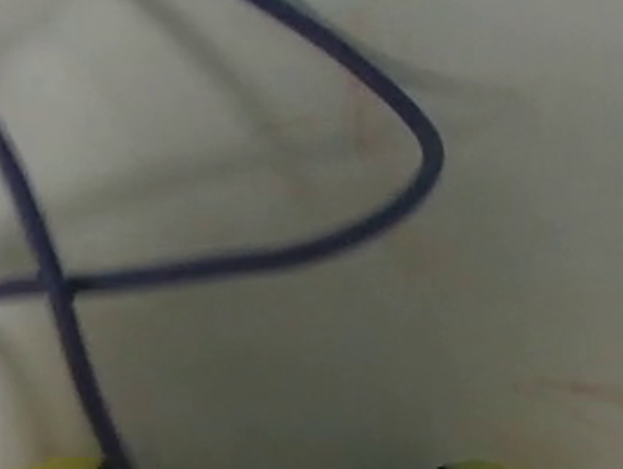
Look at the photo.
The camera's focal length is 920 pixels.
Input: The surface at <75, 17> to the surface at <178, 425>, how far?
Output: 4.3 cm.
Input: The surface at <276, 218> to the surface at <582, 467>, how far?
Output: 4.2 cm.
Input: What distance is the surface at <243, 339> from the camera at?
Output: 9.5 cm.
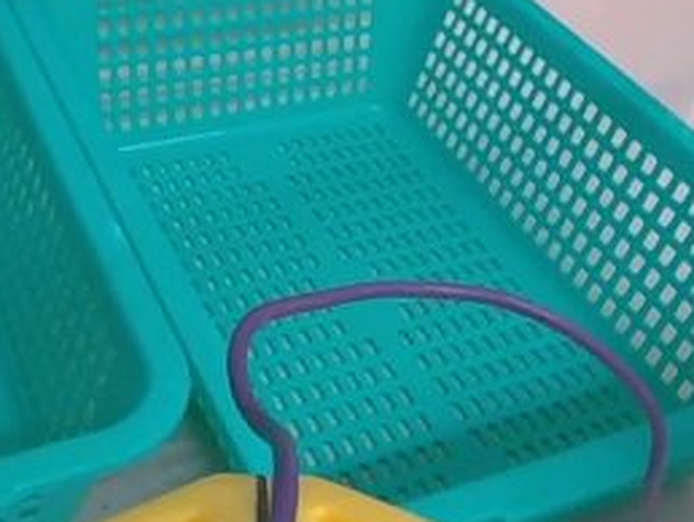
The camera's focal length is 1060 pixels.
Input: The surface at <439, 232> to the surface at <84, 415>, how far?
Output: 24.4 cm.
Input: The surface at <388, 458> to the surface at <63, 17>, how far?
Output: 26.4 cm.
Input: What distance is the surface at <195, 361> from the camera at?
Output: 33.1 cm.
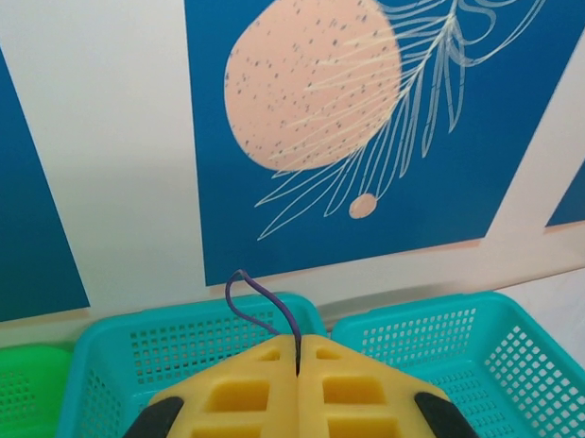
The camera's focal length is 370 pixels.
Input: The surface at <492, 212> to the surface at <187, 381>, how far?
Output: 55.2 cm.
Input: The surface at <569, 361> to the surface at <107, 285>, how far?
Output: 51.4 cm.
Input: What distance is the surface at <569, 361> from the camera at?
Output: 41.3 cm.
